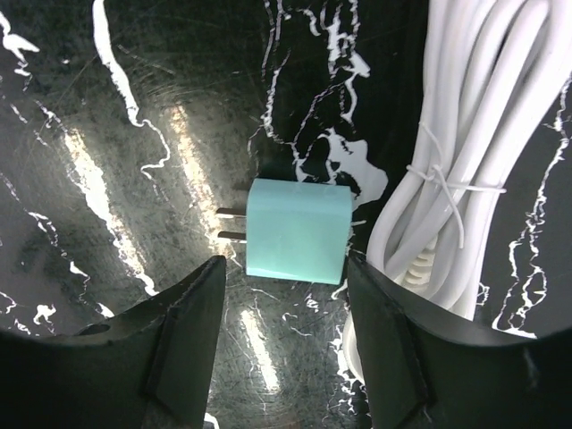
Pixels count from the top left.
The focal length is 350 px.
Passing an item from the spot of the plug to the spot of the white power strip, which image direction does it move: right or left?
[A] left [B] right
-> B
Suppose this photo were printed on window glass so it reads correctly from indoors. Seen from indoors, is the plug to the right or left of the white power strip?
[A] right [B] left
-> B
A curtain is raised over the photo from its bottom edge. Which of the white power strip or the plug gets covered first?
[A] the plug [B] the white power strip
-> A
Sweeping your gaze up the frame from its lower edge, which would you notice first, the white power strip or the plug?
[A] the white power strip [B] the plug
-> B
